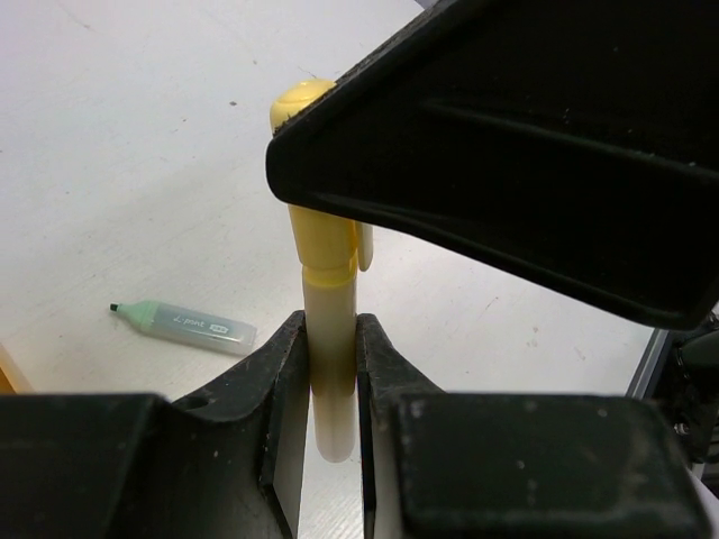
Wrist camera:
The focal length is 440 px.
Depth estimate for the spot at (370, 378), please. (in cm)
The spot at (370, 378) sits about 8.9 centimeters away.
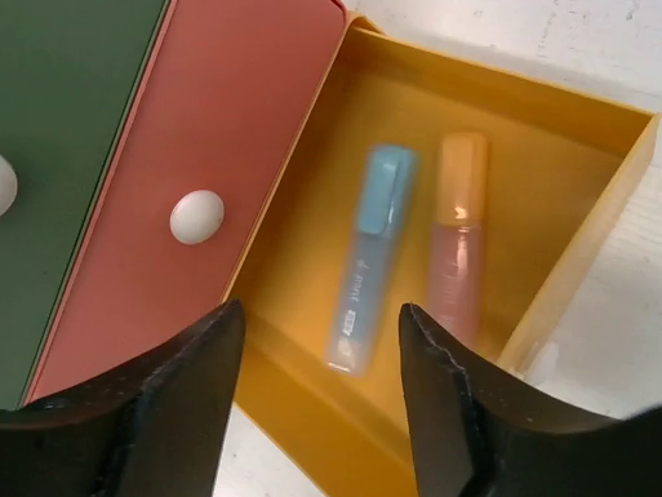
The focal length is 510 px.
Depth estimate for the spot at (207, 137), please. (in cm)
The spot at (207, 137) sits about 17.5 centimeters away.
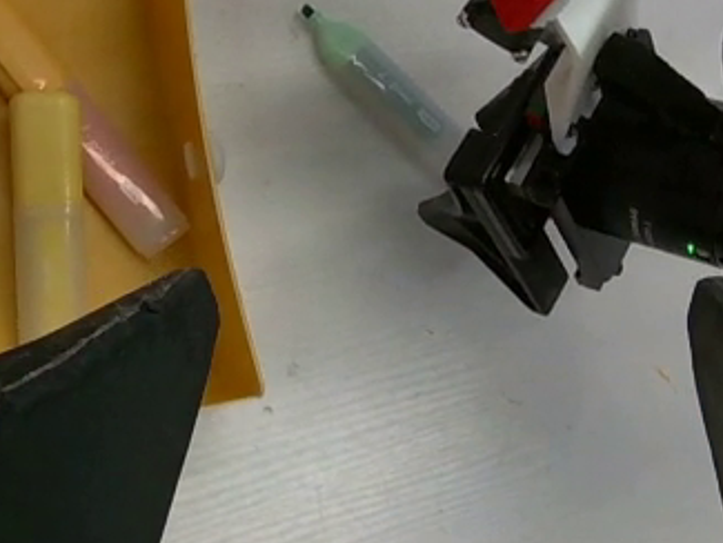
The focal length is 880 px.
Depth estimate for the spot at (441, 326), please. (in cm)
The spot at (441, 326) sits about 41.5 centimeters away.
